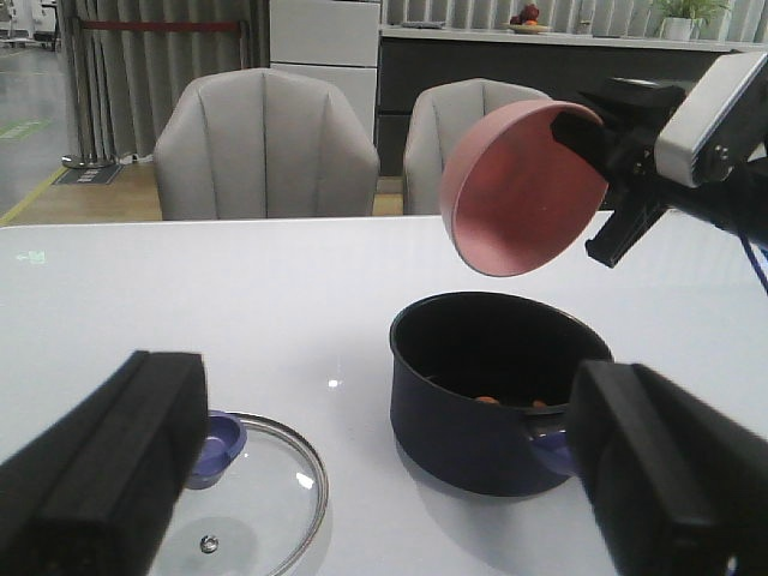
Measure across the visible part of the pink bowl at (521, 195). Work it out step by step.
Actual span ≈ 12.5 cm
Opposite edges: (516, 102), (529, 270)
Apparent span = √((529 − 516)² + (270 − 102)²) = 169 px
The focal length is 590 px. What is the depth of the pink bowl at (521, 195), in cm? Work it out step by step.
Depth = focal length × actual span ÷ apparent span = 590 × 12.5 ÷ 169 = 43.6 cm
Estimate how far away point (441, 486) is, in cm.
43.9
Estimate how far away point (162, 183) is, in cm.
122.4
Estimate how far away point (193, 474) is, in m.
0.370
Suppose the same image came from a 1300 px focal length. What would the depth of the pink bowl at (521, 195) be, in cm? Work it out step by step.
Depth = focal length × actual span ÷ apparent span = 1300 × 12.5 ÷ 169 = 96.2 cm
